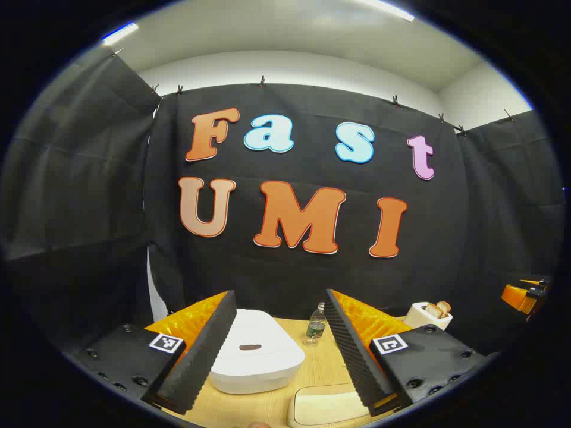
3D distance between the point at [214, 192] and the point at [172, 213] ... 12.3 inches.
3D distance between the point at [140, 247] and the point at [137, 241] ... 1.9 inches.
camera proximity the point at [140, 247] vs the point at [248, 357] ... The point at [248, 357].
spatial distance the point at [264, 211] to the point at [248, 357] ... 24.8 inches.
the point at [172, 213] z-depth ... 35.5 inches.
